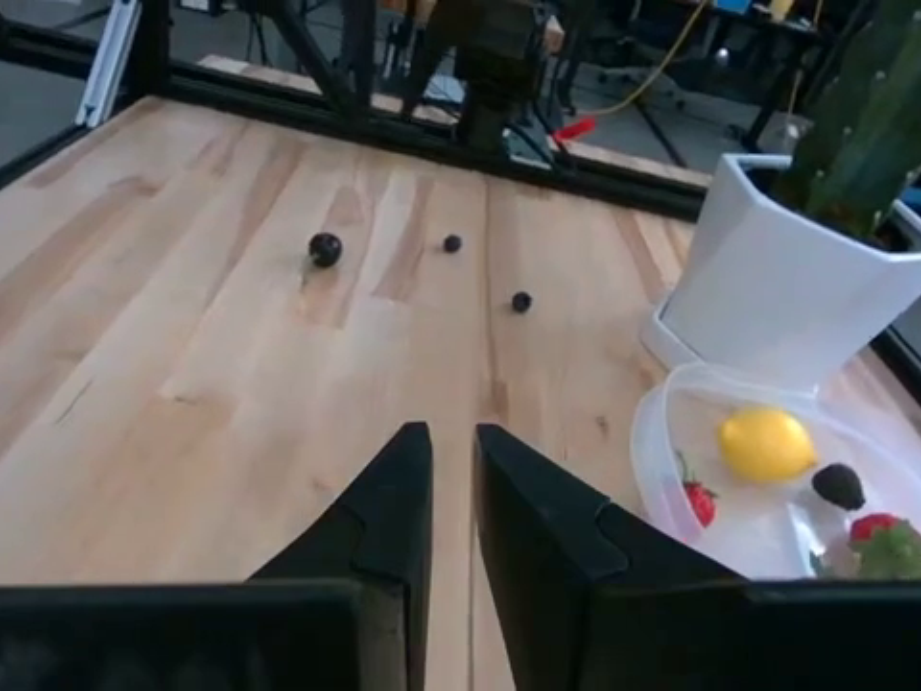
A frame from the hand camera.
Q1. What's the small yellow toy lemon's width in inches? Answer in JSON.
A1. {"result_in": 2.0}

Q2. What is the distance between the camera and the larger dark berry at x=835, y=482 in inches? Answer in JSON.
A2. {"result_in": 14.3}

